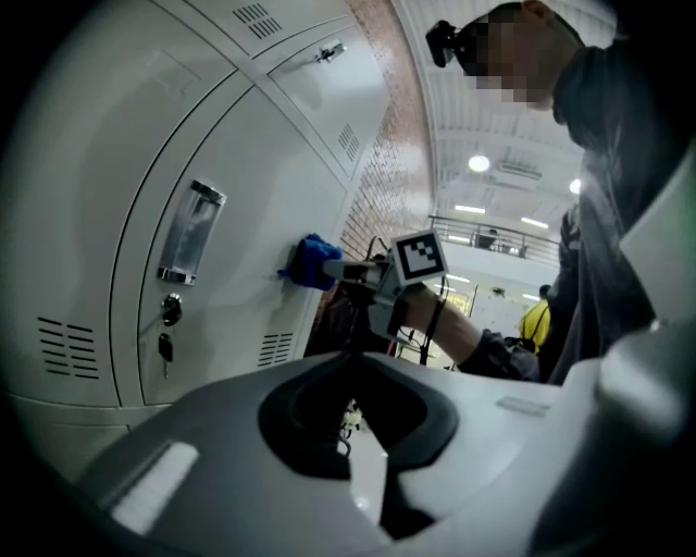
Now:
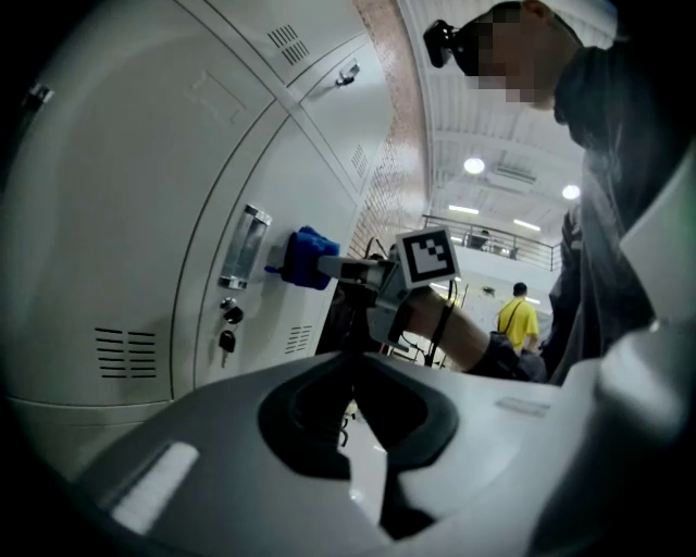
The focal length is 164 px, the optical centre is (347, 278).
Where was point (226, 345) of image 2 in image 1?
[164, 351]
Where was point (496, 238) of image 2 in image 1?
[504, 237]
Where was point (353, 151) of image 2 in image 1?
[341, 130]
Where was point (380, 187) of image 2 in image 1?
[382, 186]
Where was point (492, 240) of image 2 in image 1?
[500, 240]
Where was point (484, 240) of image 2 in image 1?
[492, 240]
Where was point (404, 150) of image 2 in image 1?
[406, 149]
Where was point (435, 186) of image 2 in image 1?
[440, 186]
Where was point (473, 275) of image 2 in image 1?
[482, 276]
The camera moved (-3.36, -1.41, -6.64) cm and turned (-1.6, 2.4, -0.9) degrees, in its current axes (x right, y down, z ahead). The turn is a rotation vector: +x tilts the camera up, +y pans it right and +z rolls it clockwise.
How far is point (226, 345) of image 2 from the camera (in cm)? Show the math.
In image 1: (164, 351)
Lens distortion: too large to triangulate
Depth by eye ≈ 15.9 cm
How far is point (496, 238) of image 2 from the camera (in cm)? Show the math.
In image 1: (504, 237)
Lens distortion: too large to triangulate
Depth by eye ≈ 321.0 cm
